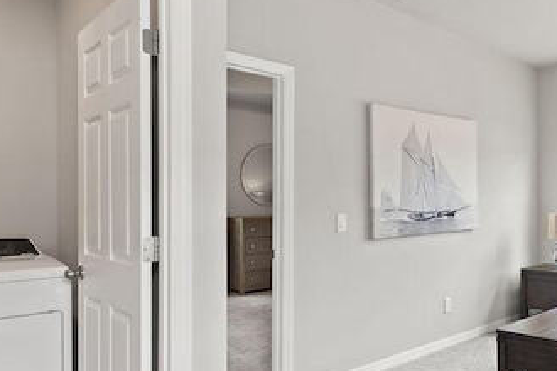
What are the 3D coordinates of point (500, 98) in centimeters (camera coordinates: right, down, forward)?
(211, -83, 457)

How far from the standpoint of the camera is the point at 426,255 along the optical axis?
3853 mm

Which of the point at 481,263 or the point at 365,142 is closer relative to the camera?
the point at 365,142

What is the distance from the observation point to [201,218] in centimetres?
188

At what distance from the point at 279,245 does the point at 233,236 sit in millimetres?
3891

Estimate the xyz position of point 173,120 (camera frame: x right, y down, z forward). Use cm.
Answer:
(-33, -21, 181)

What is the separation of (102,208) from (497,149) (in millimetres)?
3599

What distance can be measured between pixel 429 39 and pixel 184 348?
3.17m

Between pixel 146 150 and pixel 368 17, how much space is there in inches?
90.7

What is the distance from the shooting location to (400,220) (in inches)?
143

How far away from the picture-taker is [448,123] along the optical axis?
401 centimetres

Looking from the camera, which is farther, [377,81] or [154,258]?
[377,81]

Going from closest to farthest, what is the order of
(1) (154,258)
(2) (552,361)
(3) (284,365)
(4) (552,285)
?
(1) (154,258), (2) (552,361), (3) (284,365), (4) (552,285)

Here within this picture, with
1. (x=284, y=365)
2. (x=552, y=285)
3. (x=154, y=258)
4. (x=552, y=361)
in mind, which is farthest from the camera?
(x=552, y=285)

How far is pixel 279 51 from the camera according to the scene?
3159 mm

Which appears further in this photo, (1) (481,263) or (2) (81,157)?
(1) (481,263)

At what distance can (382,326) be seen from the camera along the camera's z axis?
3546 millimetres

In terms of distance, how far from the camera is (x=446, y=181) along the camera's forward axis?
3.96 metres

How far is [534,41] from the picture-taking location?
166 inches

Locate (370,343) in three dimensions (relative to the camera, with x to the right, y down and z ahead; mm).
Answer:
(654, 1113, 3473)

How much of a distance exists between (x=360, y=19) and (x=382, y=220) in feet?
4.60

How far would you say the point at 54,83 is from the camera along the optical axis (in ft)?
10.9

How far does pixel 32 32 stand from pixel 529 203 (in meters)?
4.34
